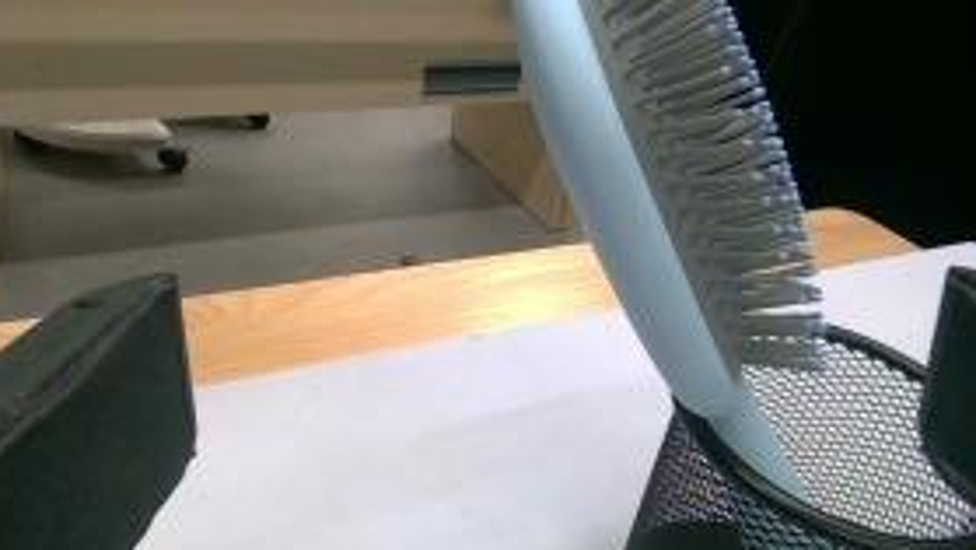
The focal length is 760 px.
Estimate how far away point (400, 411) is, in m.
0.320
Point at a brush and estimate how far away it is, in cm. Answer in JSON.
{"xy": [652, 110], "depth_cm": 14.2}
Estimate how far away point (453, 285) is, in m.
0.443
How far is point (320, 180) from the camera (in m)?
1.863
